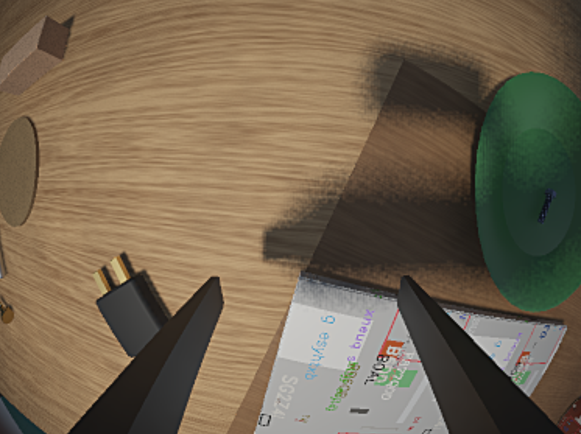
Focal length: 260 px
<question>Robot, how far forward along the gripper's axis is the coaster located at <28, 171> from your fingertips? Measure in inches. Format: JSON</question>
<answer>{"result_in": 1.8}</answer>
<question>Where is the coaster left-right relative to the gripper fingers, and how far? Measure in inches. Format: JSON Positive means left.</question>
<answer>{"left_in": 8.9}</answer>
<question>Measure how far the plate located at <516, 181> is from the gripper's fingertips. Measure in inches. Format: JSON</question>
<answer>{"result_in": 5.5}</answer>
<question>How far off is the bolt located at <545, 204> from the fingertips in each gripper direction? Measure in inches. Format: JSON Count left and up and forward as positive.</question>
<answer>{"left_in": -6.1, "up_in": 1.0, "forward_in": 1.5}</answer>
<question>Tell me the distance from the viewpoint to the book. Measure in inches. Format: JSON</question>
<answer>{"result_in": 5.3}</answer>
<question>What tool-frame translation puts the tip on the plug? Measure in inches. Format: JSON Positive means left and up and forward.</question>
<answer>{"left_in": 4.2, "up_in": -1.2, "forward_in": 0.7}</answer>
